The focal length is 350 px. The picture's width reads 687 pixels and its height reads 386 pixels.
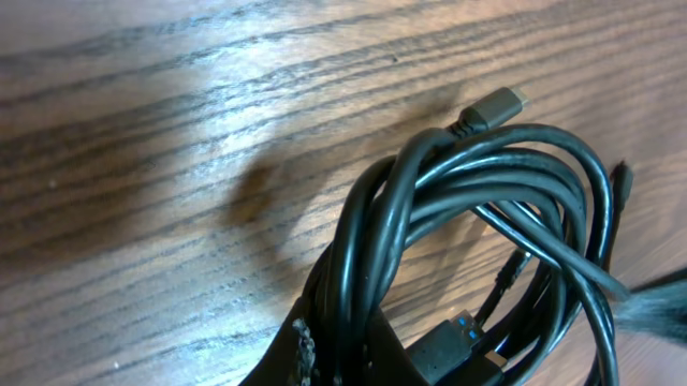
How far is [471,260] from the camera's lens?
0.585ft

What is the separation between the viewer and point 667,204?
28.1 centimetres

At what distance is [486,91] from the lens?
158mm

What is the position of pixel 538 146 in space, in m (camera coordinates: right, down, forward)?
(0.095, -0.023, 0.170)

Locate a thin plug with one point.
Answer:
[496,107]

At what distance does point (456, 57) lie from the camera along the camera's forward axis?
146 mm

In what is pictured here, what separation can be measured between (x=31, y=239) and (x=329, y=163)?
8.8 centimetres

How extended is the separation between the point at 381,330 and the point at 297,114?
0.076 meters

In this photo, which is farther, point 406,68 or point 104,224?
point 406,68

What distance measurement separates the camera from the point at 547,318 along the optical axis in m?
0.122

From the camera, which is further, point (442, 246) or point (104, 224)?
point (442, 246)

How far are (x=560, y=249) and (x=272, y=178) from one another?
0.095 meters

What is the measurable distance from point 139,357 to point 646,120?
1.039 ft

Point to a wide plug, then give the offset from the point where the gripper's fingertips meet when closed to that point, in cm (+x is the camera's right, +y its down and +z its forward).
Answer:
(446, 345), offset (3.7, 2.0, 2.7)

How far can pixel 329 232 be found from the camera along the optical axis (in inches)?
5.28

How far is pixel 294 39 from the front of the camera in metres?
0.113

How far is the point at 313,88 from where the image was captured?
0.391ft

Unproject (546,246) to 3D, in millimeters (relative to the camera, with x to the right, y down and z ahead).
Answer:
(62, 16, 107)

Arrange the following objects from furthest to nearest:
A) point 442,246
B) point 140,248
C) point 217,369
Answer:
point 442,246 → point 217,369 → point 140,248
